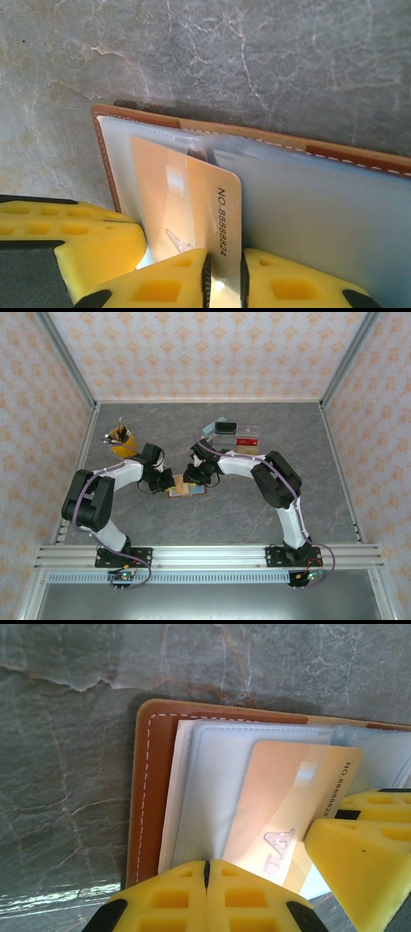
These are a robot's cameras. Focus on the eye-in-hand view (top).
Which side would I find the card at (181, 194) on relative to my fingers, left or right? Left.
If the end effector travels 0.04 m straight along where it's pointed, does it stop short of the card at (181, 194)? No.
